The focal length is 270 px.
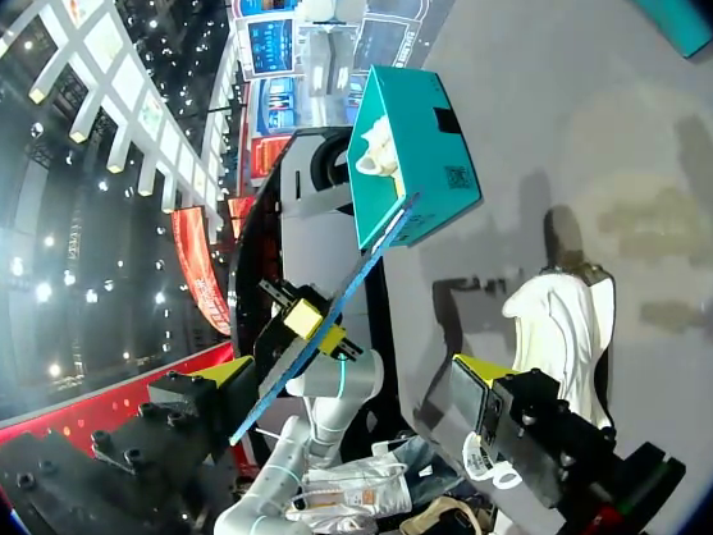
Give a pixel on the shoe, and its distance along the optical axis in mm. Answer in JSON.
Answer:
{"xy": [566, 328], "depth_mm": 179}

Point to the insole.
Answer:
(336,307)

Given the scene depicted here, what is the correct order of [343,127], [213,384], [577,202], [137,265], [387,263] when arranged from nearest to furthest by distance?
[213,384] → [577,202] → [387,263] → [343,127] → [137,265]

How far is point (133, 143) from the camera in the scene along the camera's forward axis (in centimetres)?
377.6

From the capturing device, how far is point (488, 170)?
1.237ft

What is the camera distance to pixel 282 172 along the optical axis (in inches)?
108.53

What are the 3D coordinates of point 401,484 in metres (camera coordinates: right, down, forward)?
(0.237, 1.134, 1.069)

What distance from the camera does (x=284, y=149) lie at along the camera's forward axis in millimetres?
2807

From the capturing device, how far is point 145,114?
3.85 m

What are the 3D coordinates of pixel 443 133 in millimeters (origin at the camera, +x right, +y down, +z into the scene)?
(151, -231, 412)

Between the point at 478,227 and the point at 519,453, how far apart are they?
1.418 ft

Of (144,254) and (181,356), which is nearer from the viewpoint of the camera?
(144,254)

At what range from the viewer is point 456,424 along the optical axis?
1.746 feet

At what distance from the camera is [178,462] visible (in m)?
0.05

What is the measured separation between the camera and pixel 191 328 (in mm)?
5566

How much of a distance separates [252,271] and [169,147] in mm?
4994

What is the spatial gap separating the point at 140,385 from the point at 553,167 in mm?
6265

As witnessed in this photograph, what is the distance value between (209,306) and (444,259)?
6.00m
